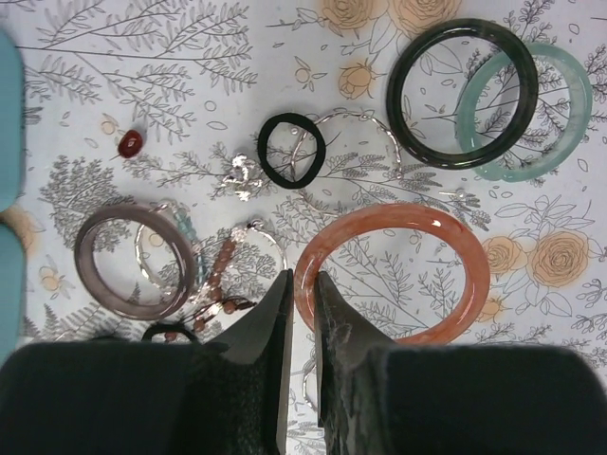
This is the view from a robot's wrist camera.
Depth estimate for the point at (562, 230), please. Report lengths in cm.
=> 23.5 cm
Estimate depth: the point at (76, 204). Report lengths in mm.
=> 229 mm
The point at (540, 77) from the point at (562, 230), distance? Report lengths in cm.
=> 9.6 cm
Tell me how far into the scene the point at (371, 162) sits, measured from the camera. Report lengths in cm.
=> 22.1 cm
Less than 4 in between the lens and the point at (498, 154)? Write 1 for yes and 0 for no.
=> 0
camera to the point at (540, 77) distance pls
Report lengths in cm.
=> 20.7 cm
